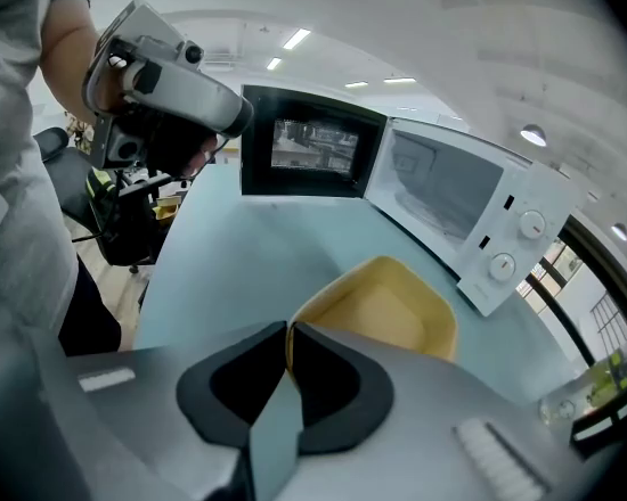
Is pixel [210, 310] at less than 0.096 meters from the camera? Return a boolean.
false
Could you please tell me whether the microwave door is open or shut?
It is open.
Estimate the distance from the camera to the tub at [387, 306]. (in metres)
about 0.183 meters
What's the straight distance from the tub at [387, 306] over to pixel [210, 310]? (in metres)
about 0.211 meters
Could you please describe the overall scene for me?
A gripper is in the foreground at a pale blue-green table, with a yellow tub and a white microwave beyond it. A person in a light top stands on the left holding another handheld device, in a bright indoor room with ceiling lights and windows.
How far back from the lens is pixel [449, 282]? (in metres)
about 0.299 meters
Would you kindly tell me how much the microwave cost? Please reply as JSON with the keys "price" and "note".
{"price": null, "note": "The photo does not show what the microwave cost, so I can't tell."}
